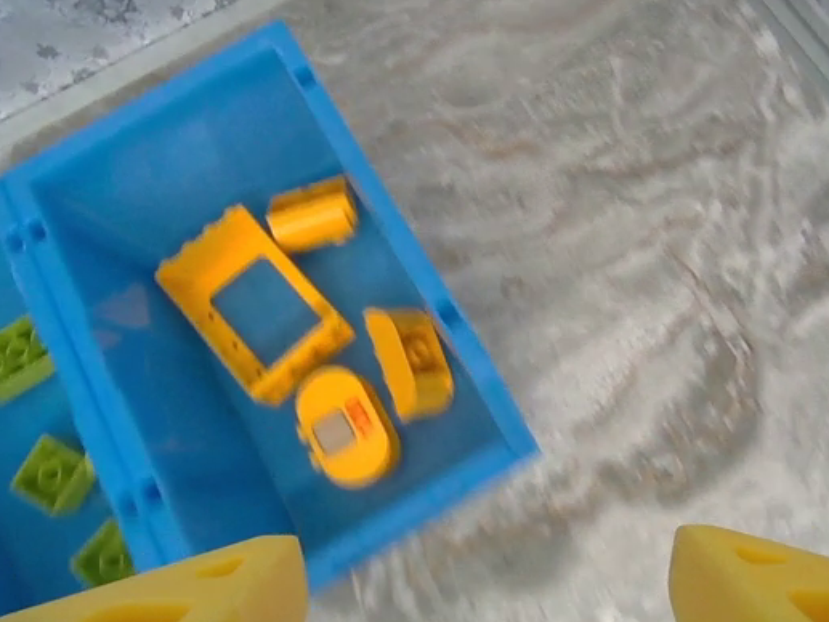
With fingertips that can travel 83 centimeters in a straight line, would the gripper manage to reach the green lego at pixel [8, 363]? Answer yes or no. yes
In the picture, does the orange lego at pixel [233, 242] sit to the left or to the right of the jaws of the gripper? left
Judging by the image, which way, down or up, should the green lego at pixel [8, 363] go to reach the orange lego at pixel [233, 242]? up
